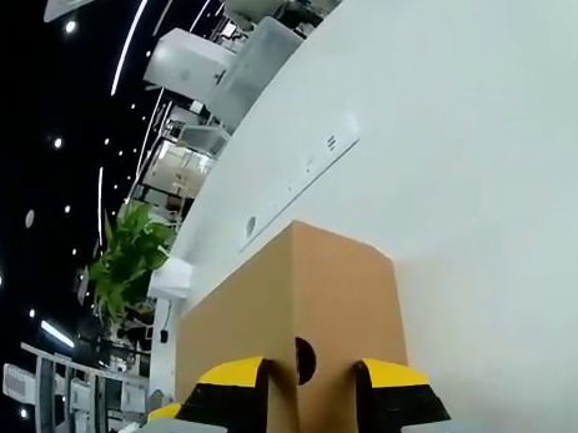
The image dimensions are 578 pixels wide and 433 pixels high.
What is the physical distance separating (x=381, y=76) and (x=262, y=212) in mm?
285

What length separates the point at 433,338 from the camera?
138mm

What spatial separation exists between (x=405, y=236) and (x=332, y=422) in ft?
0.481

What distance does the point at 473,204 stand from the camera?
0.483ft

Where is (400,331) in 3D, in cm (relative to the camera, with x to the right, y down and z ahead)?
(7.5, 7.7, 15.5)

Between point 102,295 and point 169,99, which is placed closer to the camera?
point 102,295

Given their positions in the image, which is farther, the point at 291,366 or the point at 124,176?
the point at 124,176

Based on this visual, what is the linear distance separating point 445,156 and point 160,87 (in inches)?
244.03

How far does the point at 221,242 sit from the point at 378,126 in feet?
1.507

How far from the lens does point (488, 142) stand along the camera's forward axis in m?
0.147

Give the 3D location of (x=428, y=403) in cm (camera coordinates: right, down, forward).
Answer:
(4.5, 5.9, 6.0)

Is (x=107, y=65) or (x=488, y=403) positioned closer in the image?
(x=488, y=403)

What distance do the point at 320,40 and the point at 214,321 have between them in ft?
2.200

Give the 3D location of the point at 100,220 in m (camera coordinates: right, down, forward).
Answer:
(-4.355, -0.034, 4.947)

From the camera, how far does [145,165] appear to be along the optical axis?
5.599 meters

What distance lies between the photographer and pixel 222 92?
915 millimetres

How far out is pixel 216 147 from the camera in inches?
104.56

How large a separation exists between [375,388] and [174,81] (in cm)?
579.5

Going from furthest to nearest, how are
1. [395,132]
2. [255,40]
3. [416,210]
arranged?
[255,40]
[395,132]
[416,210]

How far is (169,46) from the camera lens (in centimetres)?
396.7

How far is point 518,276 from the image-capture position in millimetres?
105

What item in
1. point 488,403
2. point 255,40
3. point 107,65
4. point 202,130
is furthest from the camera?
point 107,65

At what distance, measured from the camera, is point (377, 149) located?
0.255 meters
